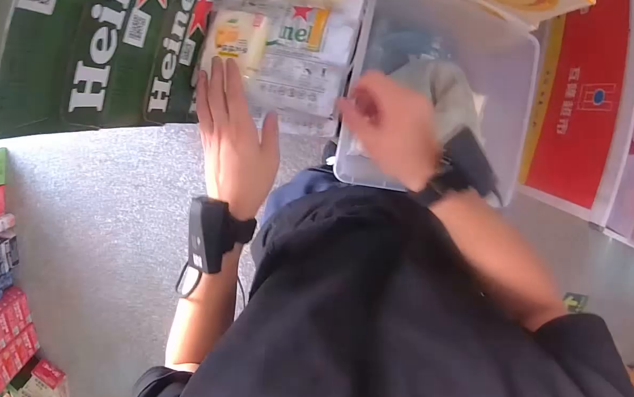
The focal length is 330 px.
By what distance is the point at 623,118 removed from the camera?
71.7 centimetres

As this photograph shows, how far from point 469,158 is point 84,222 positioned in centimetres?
204.5

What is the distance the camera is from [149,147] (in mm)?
1503

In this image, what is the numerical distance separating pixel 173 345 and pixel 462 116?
51.0 cm

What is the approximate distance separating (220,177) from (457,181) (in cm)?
23.4

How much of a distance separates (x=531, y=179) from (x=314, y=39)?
128.2 centimetres

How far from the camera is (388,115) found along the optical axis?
12.58 inches

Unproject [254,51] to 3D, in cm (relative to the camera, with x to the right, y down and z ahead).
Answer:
(-7.6, -17.2, 35.3)

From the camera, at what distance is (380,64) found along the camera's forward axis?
532 millimetres

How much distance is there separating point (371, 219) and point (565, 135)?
1.205 metres

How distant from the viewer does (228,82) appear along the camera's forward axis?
325 millimetres

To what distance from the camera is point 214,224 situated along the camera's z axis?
0.924 ft

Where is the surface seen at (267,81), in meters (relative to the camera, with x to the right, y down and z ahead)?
(-0.063, -0.143, 0.381)

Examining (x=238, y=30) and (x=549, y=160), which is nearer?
(x=238, y=30)

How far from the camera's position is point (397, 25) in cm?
52.8

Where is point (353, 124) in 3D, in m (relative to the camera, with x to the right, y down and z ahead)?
(0.038, -0.079, 0.344)

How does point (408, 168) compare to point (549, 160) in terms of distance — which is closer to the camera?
point (408, 168)

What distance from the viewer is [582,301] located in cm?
169.2

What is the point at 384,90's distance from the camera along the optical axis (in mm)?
315

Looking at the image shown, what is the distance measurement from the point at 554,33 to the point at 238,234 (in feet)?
5.685
